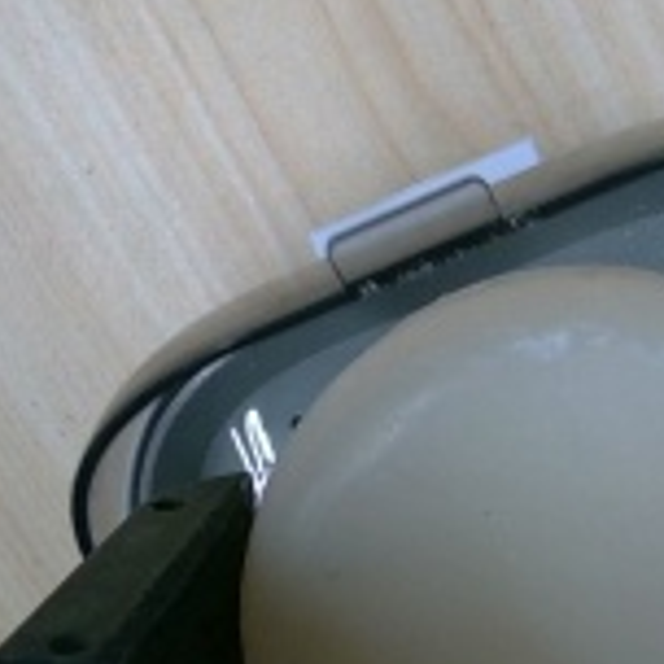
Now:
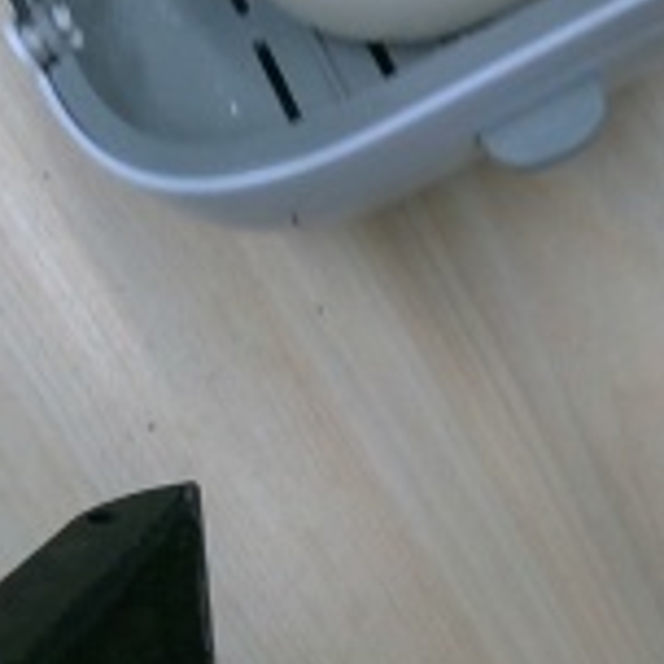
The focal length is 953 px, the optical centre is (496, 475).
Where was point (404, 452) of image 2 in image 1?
out of view
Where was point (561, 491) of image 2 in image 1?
out of view
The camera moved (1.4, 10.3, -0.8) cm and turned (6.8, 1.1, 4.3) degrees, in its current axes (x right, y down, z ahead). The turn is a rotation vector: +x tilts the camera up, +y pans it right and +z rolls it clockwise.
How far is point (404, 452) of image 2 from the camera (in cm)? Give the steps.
Same point in image 1: out of view, so can't triangulate
Depth by eye ≈ 20.1 cm
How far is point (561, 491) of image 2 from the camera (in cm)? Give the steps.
Same point in image 1: out of view, so can't triangulate
Depth by eye ≈ 20.3 cm
